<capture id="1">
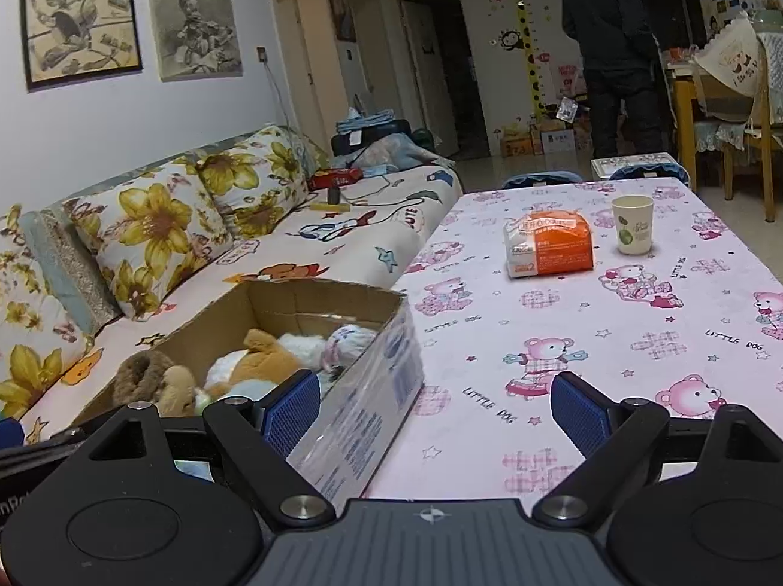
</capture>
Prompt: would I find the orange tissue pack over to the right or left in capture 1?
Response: right

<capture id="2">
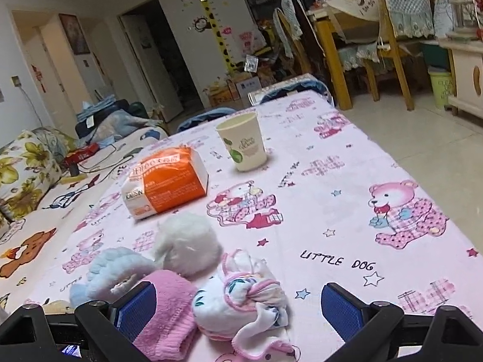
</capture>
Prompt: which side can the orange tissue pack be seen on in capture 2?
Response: left

